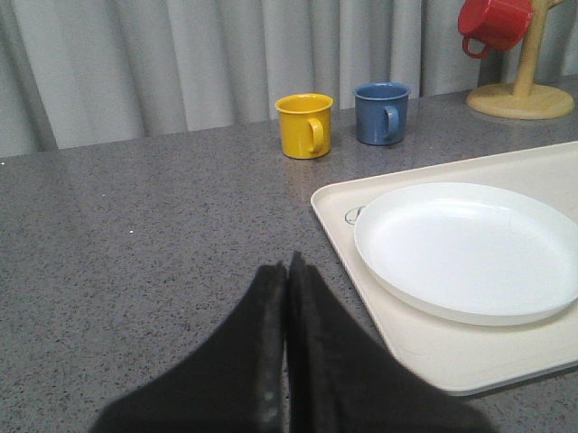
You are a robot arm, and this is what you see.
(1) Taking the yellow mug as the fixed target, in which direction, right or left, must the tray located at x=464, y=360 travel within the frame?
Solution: left
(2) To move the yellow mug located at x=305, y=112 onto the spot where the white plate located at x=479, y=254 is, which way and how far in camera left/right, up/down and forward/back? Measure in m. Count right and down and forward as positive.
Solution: [0.144, 0.157, -0.172]
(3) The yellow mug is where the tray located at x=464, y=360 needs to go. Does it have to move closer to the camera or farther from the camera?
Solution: farther
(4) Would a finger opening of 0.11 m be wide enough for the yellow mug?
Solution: Yep
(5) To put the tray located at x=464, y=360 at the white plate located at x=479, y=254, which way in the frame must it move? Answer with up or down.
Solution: up
